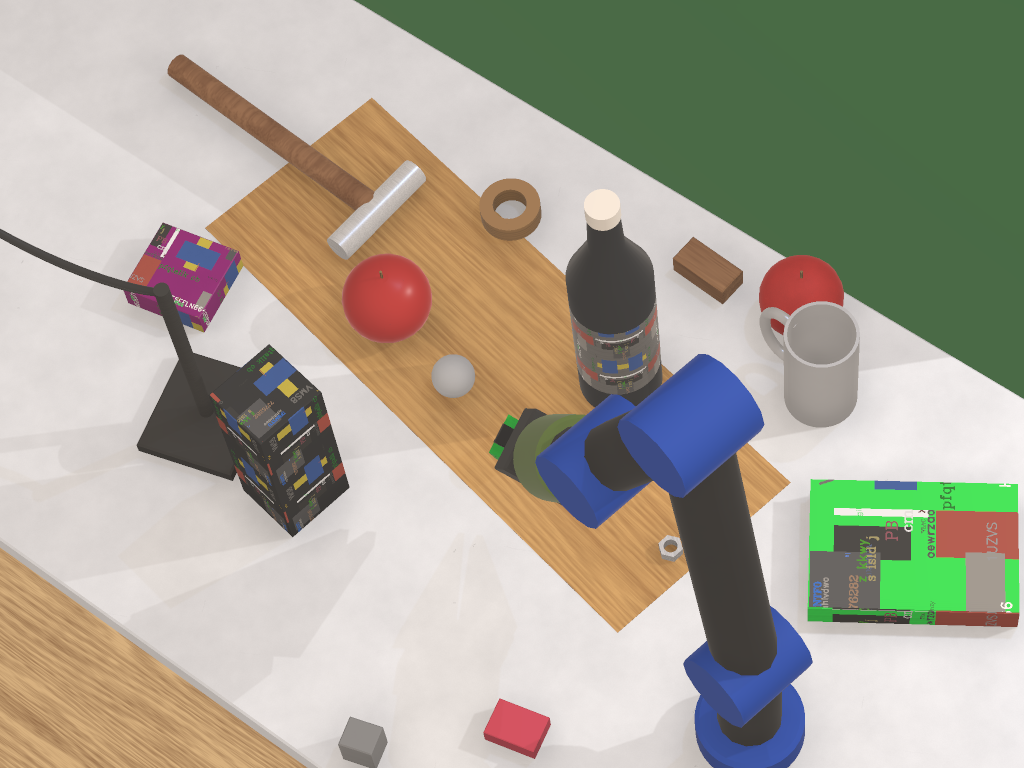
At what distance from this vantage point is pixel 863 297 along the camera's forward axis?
3381 mm

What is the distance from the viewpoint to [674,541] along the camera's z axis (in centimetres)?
261.3

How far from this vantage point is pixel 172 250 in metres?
2.78

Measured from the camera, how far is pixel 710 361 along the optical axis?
2.11 metres

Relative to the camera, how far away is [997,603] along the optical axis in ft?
8.33

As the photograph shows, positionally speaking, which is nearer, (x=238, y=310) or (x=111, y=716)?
(x=238, y=310)

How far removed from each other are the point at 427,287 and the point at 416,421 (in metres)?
0.12

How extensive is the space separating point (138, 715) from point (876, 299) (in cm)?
98.0

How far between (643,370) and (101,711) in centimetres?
110.1

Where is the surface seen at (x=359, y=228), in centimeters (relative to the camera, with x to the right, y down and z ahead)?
(-14.3, -14.5, 277.5)

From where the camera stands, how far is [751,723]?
244.5 cm

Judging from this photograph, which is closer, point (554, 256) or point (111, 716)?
point (554, 256)

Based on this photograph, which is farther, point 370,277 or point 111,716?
point 111,716

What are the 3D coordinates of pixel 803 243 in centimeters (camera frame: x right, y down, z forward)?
(33.1, -16.0, 337.4)

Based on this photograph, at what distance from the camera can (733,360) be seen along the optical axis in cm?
270.4

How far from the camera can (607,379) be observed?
8.625 feet

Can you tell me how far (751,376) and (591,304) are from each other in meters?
0.24

